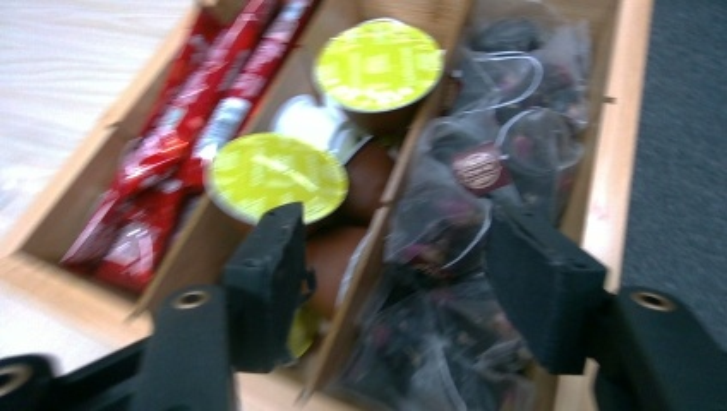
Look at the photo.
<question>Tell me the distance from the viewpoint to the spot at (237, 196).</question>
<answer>0.134 meters</answer>
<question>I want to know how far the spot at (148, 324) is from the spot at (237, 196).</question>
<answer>0.055 meters</answer>
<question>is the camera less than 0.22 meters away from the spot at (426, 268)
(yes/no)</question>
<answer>yes</answer>
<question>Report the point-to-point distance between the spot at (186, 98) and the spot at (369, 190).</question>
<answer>0.097 meters</answer>
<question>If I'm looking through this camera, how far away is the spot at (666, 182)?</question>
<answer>0.772 meters</answer>
